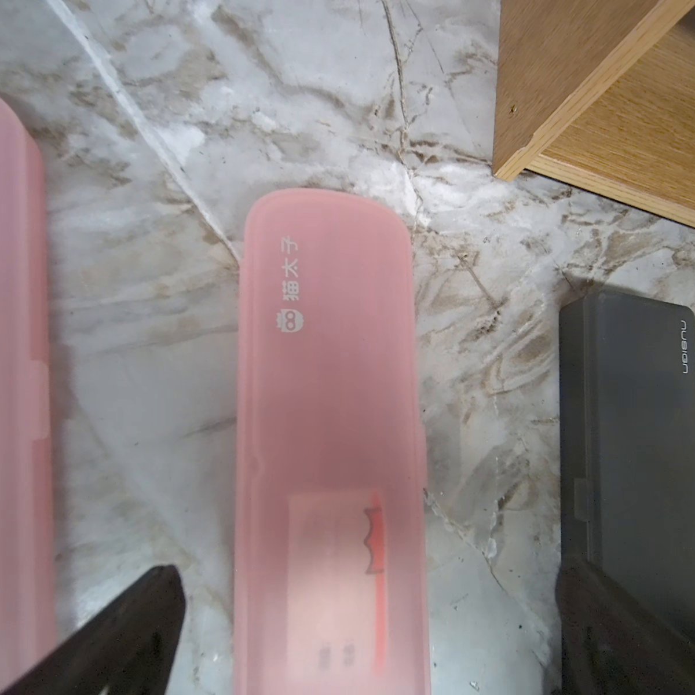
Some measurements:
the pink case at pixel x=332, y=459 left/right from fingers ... left by 1.5 centimetres
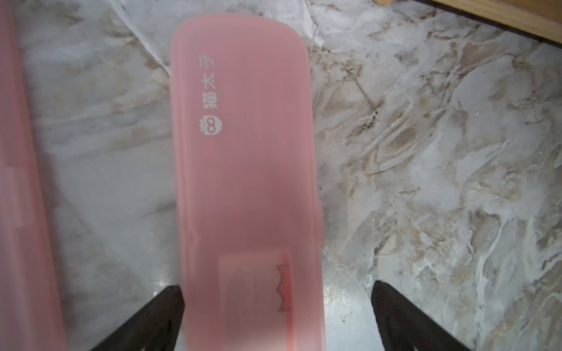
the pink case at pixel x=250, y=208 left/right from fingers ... left by 1.4 centimetres
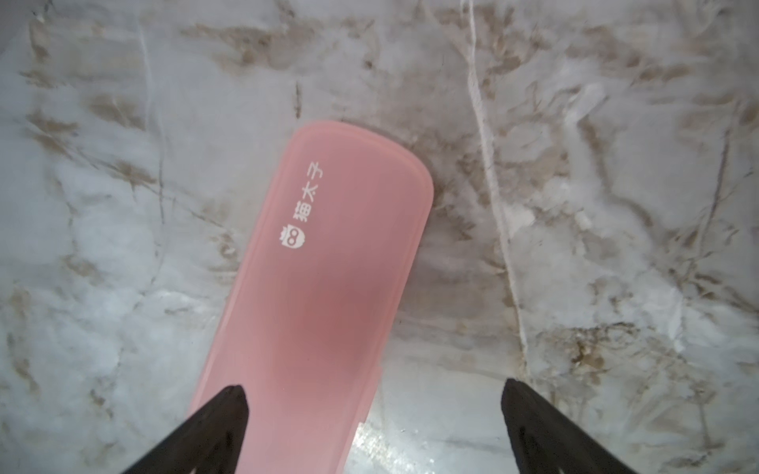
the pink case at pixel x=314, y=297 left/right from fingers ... left by 3.1 centimetres
